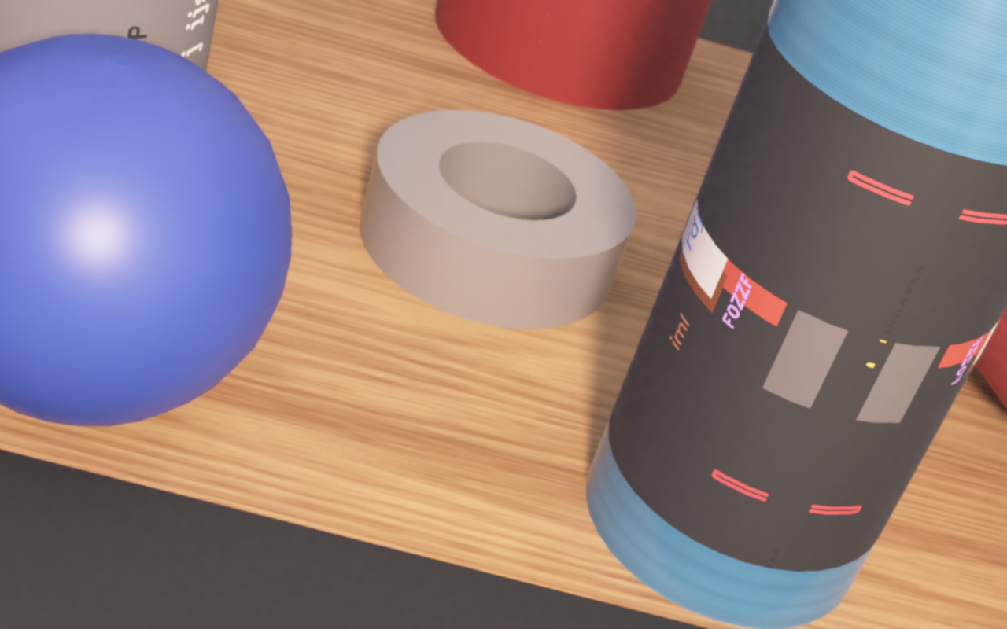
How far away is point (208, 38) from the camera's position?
0.314 m

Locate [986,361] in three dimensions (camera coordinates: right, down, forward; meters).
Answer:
(0.103, 0.010, 0.334)

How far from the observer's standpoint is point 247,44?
1.344ft

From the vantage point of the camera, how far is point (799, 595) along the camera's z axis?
278mm

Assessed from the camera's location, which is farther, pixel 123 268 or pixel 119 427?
pixel 119 427

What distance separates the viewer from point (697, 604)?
279mm

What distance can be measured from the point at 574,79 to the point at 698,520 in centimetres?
18.6

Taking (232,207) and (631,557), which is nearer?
(232,207)

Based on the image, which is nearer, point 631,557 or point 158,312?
point 158,312

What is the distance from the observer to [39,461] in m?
0.268

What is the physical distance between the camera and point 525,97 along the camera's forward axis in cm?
42.8

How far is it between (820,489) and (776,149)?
60 millimetres

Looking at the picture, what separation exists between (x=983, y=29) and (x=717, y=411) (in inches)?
3.06

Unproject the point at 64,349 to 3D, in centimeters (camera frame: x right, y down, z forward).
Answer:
(-6.8, 0.5, 24.1)

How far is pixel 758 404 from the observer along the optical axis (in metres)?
0.255

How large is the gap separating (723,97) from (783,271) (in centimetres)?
22.7

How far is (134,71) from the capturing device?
248 mm

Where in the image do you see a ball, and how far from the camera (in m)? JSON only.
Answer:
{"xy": [129, 230], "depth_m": 0.237}
